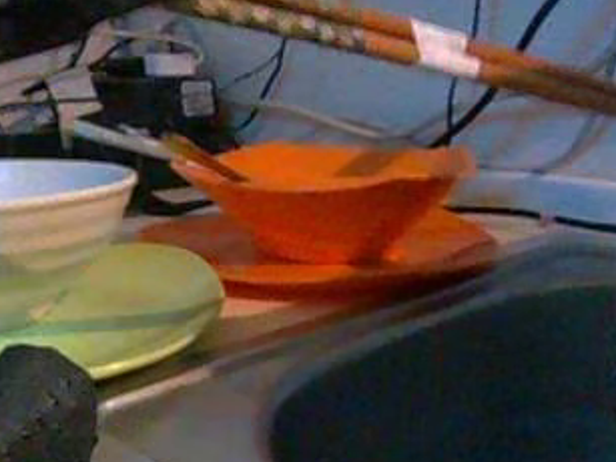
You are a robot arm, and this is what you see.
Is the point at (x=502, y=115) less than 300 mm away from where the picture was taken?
Nope.
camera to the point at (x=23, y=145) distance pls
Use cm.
64.1
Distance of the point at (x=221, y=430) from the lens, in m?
0.272
